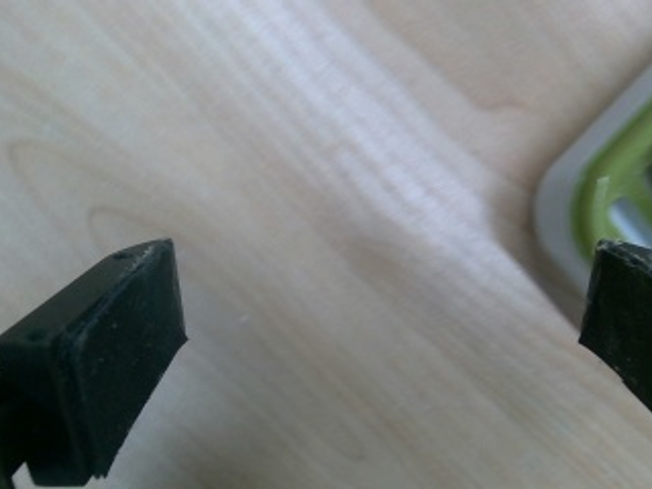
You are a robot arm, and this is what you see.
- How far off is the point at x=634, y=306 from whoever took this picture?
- ~74 mm
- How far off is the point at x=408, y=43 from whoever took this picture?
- ~150 mm
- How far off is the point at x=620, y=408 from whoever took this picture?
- ~168 mm
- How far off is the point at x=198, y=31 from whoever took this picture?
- ~145 mm
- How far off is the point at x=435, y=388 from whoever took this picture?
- ~161 mm
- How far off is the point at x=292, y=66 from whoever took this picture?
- ~148 mm
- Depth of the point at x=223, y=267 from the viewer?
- ~151 mm
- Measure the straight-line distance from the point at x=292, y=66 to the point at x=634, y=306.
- ~121 mm
